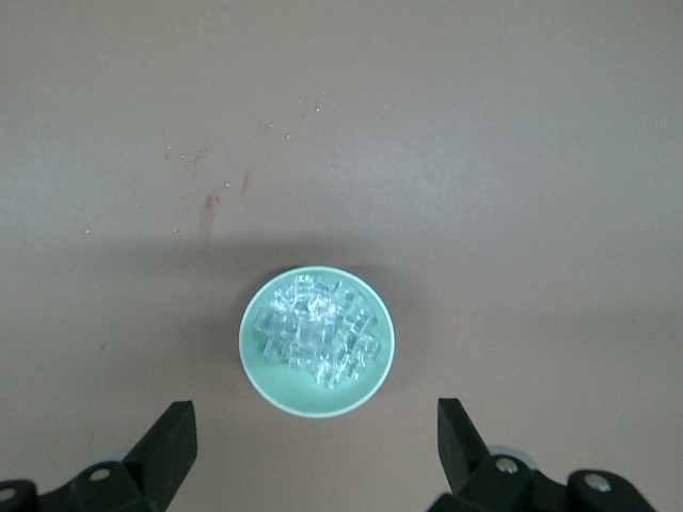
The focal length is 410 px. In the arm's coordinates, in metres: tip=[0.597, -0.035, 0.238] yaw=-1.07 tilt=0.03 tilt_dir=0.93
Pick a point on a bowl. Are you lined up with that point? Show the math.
Bowl: pixel (292, 389)
Going straight down, the gripper lands at: (332, 301)
Error right in the picture ≈ -0.038 m
Error up in the picture ≈ -0.084 m
Picture right, in the arm's axes = (cos(yaw), sin(yaw)) = (cos(-1.07), sin(-1.07)) = (0.480, -0.877)
Picture up, in the arm's axes = (-sin(yaw), cos(yaw)) = (0.877, 0.480)
Move = error right × picture right + error up × picture up = -0.038 × (0.480, -0.877) + (-0.084) × (0.877, 0.480) = (-0.092, -0.007) m
Goal = tip + move = (0.597, -0.035) + (-0.092, -0.007) = (0.505, -0.042) m
Distance to move = √((-0.092)² + (-0.007)²) = 0.092 m
Lined up (within 0.02 m)? 0.092 ≥ 0.02, so no
